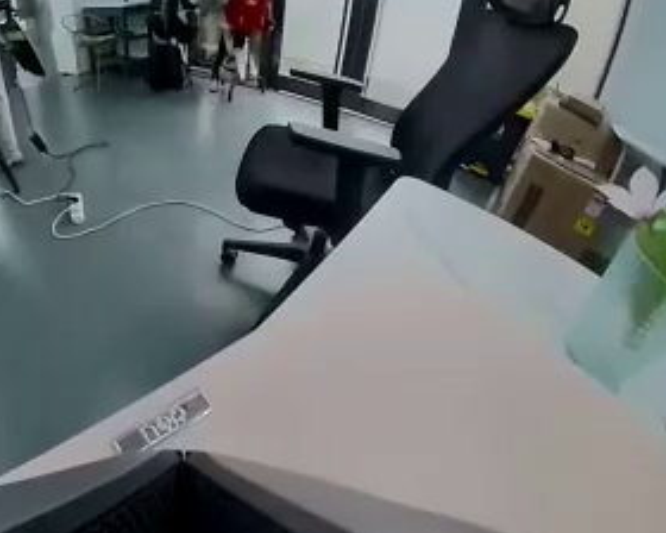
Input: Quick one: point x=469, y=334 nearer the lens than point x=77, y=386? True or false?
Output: True.
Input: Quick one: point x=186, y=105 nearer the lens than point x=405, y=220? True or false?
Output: False.
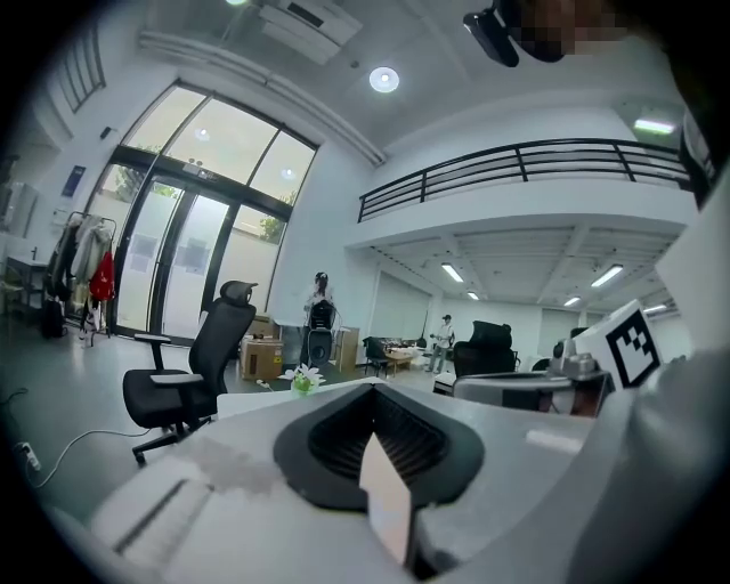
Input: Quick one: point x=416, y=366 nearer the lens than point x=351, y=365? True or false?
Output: False.
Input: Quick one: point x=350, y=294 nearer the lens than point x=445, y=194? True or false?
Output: False.
